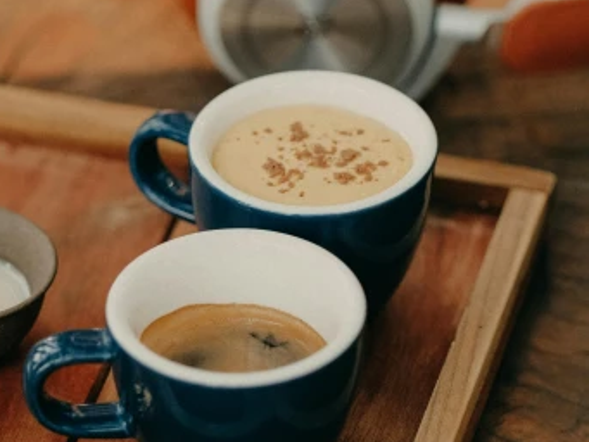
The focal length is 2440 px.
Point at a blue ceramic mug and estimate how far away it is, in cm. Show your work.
Position in the image: (209, 404)
Edge pixels: (30, 408), (358, 335)
Size in the image = √((358 - 30)² + (408 - 335)²) = 336 px
Real size ≈ 9.3 cm
Distance from the camera = focal length × real size / size in the image = 2440 × 9.3 / 336 = 67.5 cm
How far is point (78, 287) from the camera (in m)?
0.78
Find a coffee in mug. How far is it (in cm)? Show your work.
Position in the image: (303, 168)
Edge pixels: (133, 140), (427, 189)
Size in the image = √((427 - 133)² + (189 - 140)²) = 298 px
Real size ≈ 9.1 cm
Distance from the camera = focal length × real size / size in the image = 2440 × 9.1 / 298 = 74.5 cm
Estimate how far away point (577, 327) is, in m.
0.78
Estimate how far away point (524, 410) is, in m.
0.74
